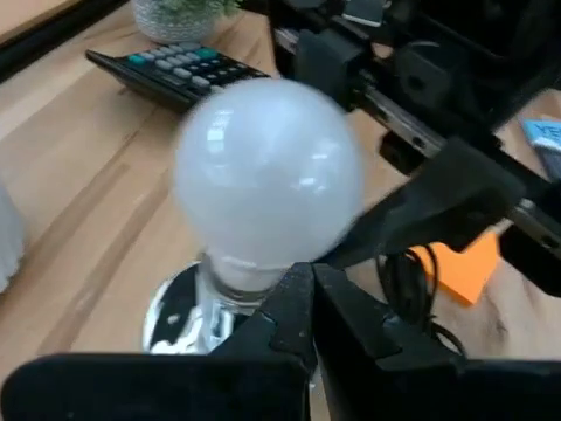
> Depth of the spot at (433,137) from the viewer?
approximately 157 mm
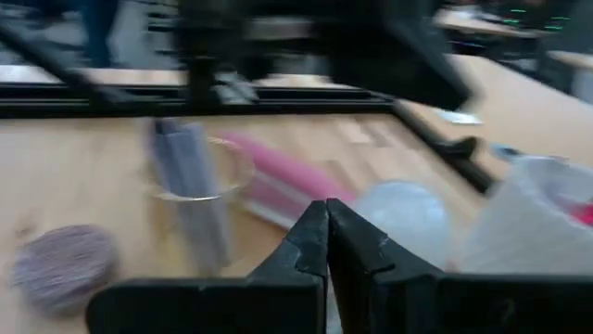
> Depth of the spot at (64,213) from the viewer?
approximately 287 mm
